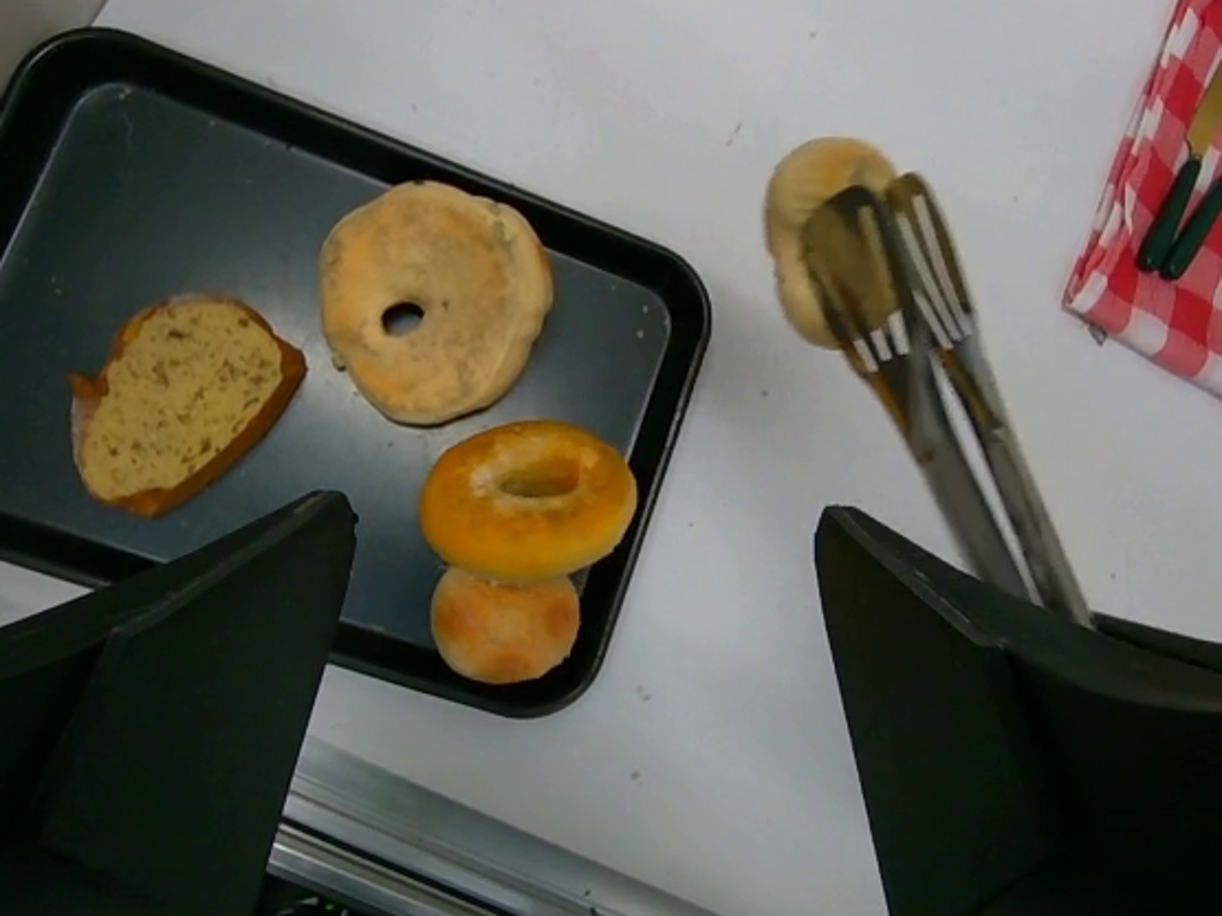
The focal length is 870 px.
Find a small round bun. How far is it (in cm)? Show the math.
Location: (505, 624)
Opposite edges: (429, 622), (578, 635)
Apparent size = √((578 − 429)² + (635 − 622)²) = 150 px
True size ≈ 6.8 cm
Depth = focal length × true size ÷ apparent size = 870 × 6.8 ÷ 150 = 39.4 cm
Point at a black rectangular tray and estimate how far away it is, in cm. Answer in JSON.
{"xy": [42, 258], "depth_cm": 39.7}
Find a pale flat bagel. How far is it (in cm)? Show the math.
Location: (434, 300)
Opposite edges: (385, 414), (467, 195)
Apparent size = √((467 − 385)² + (414 − 195)²) = 234 px
True size ≈ 10.7 cm
Depth = focal length × true size ÷ apparent size = 870 × 10.7 ÷ 234 = 39.8 cm
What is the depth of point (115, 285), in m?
0.40
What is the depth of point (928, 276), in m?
0.25
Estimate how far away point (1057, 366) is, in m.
0.50
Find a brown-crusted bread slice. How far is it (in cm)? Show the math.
Location: (179, 397)
Opposite edges: (85, 488), (258, 316)
Apparent size = √((258 − 85)² + (488 − 316)²) = 244 px
True size ≈ 10.5 cm
Depth = focal length × true size ÷ apparent size = 870 × 10.5 ÷ 244 = 37.4 cm
